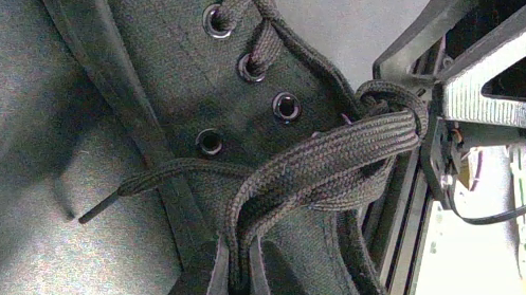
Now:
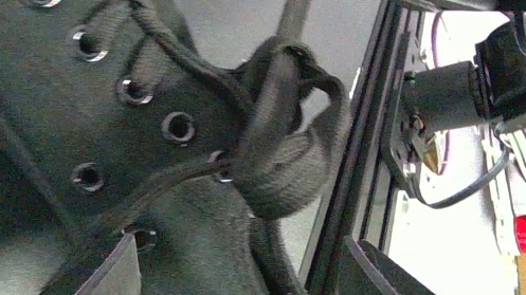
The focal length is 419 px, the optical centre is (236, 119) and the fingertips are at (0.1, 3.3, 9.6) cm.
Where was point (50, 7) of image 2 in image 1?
out of view
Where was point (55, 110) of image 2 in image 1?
[188, 78]
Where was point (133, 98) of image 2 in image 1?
[251, 76]
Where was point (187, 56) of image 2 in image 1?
[299, 42]
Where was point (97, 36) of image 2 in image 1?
[229, 16]
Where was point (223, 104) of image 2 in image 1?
[325, 89]
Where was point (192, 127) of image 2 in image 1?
[297, 107]
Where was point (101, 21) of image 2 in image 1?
[232, 3]
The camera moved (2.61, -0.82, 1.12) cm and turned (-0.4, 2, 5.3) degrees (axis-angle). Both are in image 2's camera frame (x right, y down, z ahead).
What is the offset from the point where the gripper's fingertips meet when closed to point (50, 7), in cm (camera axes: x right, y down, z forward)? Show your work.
Same point in image 1: out of view, so can't triangulate
Depth ≈ 10.1 cm
Right of the camera = (x - centre x) × depth / focal length = (50 - 236) × 10.1 / 419 = -4.5 cm
Down from the camera = (y - centre y) × depth / focal length = (7 - 119) × 10.1 / 419 = -2.7 cm
Offset = (right, down, depth) - fingertips = (-4.5, -2.7, 10.1) - (0.1, 3.3, 9.6) = (-4.6, -6.0, 0.5) cm
Between the fingers? no
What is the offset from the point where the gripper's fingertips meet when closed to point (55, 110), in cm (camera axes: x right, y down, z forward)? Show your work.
Same point in image 1: (188, 78)
Lens distortion: small
Without the rotation = (188, 78) rotated by (0.4, -2, -5.3) degrees = (169, 80)
Disparity in x = 169 - 55 = 114 px
Pixels from centre = 169 - 236 = -67 px
Depth = (focal length × move right - pixels from centre × move ahead) / disparity = (419 × 2.61 - (-67) × 1.12) / 114 = (1093.59 - (-75.04)) / 114 = 1168.63 / 114 = 10.3 cm
Right of the camera = (x - centre x) × depth / focal length = (55 - 236) × 10.3 / 419 = -4.4 cm
Down from the camera = (y - centre y) × depth / focal length = (110 - 119) × 10.3 / 419 = -0.2 cm
Offset = (right, down, depth) - fingertips = (-4.4, -0.2, 10.3) - (0.1, 3.3, 9.6) = (-4.5, -3.5, 0.7) cm
Between the fingers? no
